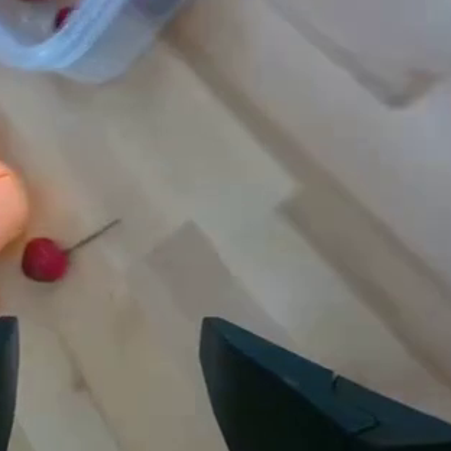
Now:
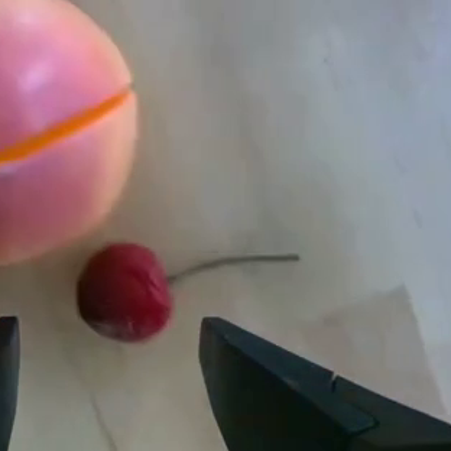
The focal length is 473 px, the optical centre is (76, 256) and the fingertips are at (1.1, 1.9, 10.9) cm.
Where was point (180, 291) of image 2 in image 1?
[79, 256]
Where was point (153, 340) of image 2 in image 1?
[62, 280]
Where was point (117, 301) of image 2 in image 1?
[37, 266]
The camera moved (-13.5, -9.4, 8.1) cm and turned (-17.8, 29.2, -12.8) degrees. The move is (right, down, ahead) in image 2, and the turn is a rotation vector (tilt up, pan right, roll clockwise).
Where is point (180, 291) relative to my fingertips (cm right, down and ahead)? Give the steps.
In image 1: (79, 256)
Lens distortion: small
Without the rotation = (79, 256) rotated by (17.8, -29.2, 12.8) degrees = (-173, 60)
Disparity in x = -173 - 180 = -353 px
Pixels from centre = -173 - 76 = -249 px
Depth = (focal length * move right - pixels from centre * move ahead) / disparity = (473 * (-13.5) - (-249) * 8.1) / (-353) = (-6385.5 - (-2016.9)) / (-353) = -4368.6 / (-353) = 12.4 cm
Right of the camera = (x - centre x) * depth / focal length = (180 - 76) * 12.4 / 473 = 2.7 cm
Down from the camera = (y - centre y) * depth / focal length = (291 - 256) * 12.4 / 473 = 0.9 cm
From the fingertips = (right, down, depth) - fingertips = (2.7, 0.9, 12.4) - (1.1, 1.9, 10.9) = (1.6, -1.0, 1.5) cm
Would closing now pinch that exact spot? no
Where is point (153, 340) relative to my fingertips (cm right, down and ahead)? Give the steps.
In image 1: (62, 280)
Lens distortion: small
Without the rotation = (62, 280) rotated by (17.8, -29.2, 12.8) degrees = (-200, 83)
Disparity in x = -200 - 153 = -353 px
Pixels from centre = -200 - 76 = -276 px
Depth = (focal length * move right - pixels from centre * move ahead) / disparity = (473 * (-13.5) - (-276) * 8.1) / (-353) = (-6385.5 - (-2235.6)) / (-353) = -4149.9 / (-353) = 11.8 cm
Right of the camera = (x - centre x) * depth / focal length = (153 - 76) * 11.8 / 473 = 1.9 cm
Down from the camera = (y - centre y) * depth / focal length = (340 - 256) * 11.8 / 473 = 2.1 cm
From the fingertips = (right, down, depth) - fingertips = (1.9, 2.1, 11.8) - (1.1, 1.9, 10.9) = (0.8, 0.2, 0.9) cm
Would closing now pinch that exact spot? maybe
